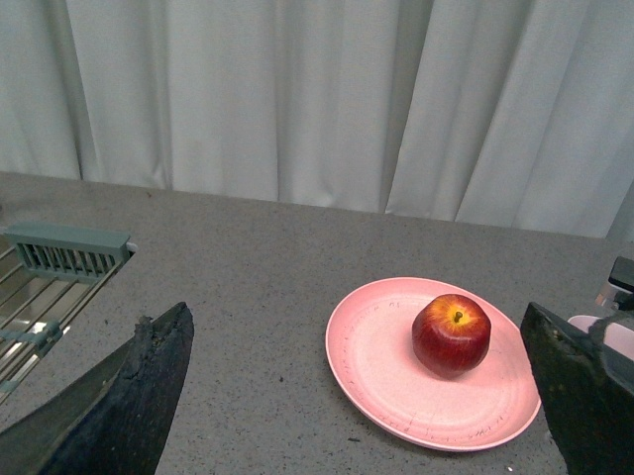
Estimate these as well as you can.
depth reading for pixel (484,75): 58.7 cm
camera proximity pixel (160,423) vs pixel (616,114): Pixel (160,423)
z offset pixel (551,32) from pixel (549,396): 44.2 cm
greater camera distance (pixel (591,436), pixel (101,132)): Pixel (101,132)
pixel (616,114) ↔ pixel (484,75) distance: 20.6 cm
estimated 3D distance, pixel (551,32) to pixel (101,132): 73.2 cm
